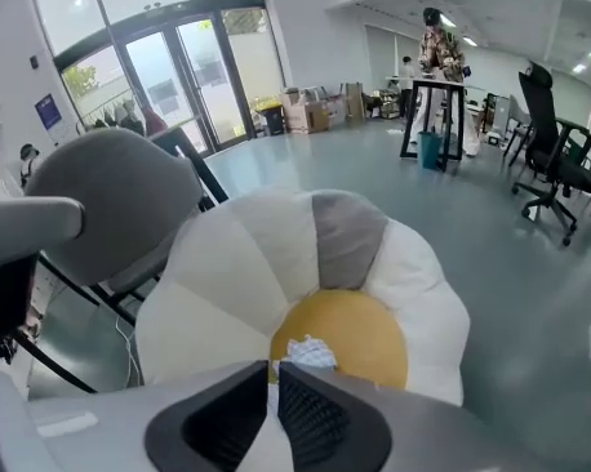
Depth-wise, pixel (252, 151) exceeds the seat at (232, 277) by 88.1 inches.
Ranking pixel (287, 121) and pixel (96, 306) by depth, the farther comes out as pixel (287, 121).
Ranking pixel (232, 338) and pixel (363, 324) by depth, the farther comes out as pixel (363, 324).
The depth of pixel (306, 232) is 22.0 inches.
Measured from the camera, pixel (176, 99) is 93.6 inches away.
